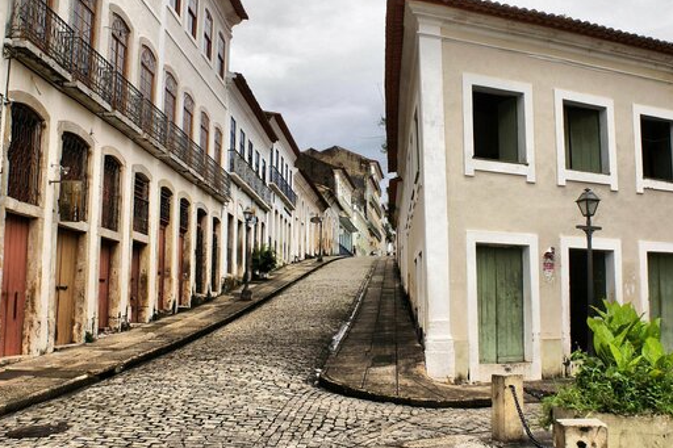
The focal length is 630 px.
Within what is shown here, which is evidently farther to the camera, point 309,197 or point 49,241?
point 309,197

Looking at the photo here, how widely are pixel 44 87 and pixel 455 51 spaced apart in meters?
6.59

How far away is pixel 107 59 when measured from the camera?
12.7 metres

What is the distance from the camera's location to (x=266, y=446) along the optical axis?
18.2ft

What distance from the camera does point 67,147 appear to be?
37.4 feet

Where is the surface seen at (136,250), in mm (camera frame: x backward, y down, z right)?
(-14839, 614, -4668)

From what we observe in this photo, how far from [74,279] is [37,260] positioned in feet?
5.53

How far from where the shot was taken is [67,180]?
10.8 meters

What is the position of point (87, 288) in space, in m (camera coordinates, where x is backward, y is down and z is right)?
(-11.91, 1.20, -4.65)

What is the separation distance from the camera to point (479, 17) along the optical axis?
31.9 feet

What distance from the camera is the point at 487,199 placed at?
9645mm

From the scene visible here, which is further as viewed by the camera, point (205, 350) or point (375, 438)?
point (205, 350)

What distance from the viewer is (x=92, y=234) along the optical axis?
12.1m

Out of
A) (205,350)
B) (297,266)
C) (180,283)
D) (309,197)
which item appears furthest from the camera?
(309,197)

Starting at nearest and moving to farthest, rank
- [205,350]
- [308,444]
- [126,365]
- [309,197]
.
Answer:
[308,444] → [126,365] → [205,350] → [309,197]

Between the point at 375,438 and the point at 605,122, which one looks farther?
the point at 605,122

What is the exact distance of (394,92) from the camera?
44.4 ft

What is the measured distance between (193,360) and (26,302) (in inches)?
109

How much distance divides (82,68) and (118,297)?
4736 mm

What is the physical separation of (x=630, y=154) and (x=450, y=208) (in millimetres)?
3850

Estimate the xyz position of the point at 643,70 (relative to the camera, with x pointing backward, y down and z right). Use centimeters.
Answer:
(-1112, -275, 549)

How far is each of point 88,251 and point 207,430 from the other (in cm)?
693

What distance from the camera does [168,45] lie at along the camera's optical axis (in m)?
16.1
